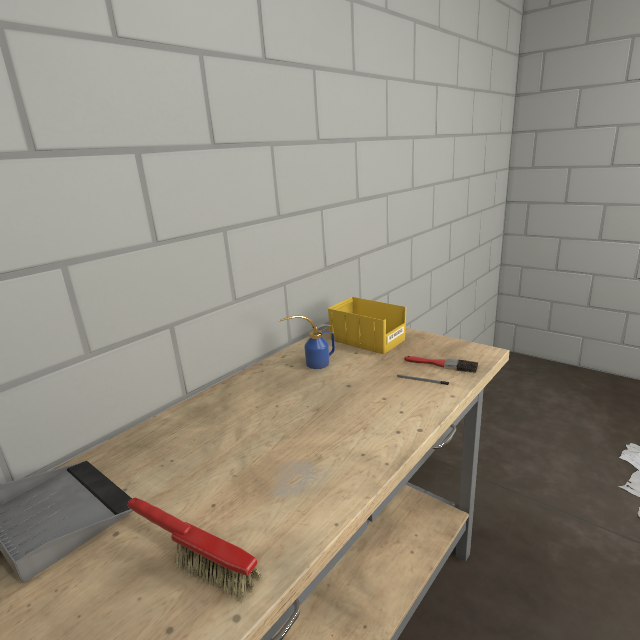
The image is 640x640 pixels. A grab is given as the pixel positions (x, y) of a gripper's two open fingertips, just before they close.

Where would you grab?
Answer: [[174, 559], [205, 526]]

